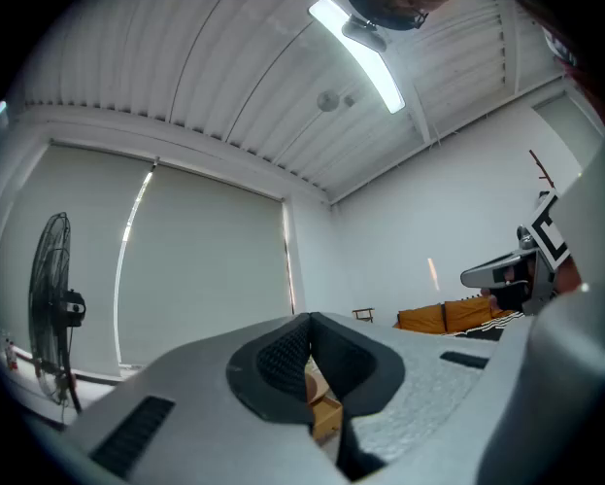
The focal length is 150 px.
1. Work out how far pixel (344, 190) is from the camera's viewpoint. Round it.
251 centimetres
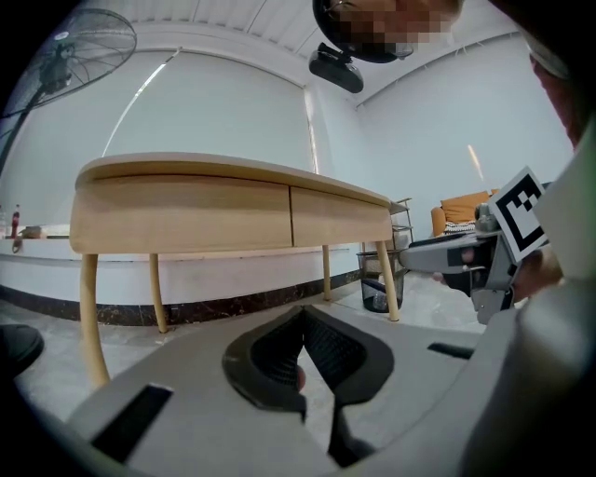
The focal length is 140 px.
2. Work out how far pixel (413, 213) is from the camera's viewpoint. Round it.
143 centimetres
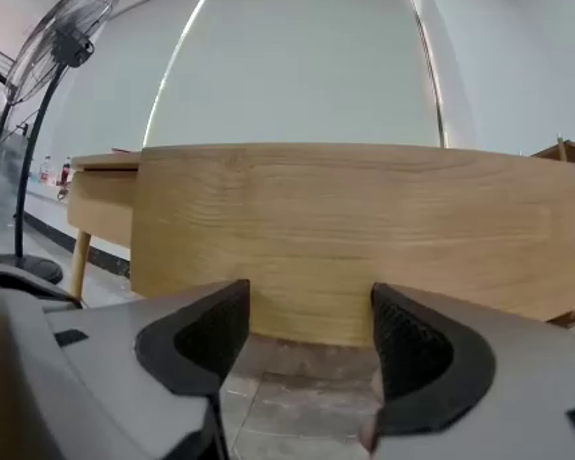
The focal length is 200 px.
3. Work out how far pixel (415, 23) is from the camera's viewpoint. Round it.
73 centimetres
